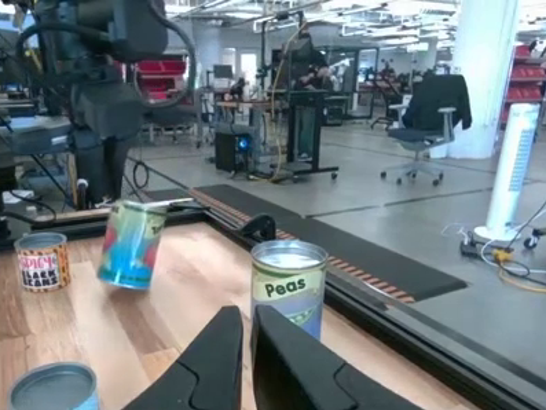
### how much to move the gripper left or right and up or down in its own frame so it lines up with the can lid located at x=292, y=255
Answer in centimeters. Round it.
Move the gripper 6 cm right and 9 cm down.

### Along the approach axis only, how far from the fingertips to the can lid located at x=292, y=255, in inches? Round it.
Roughly 11 in ahead of the tips.

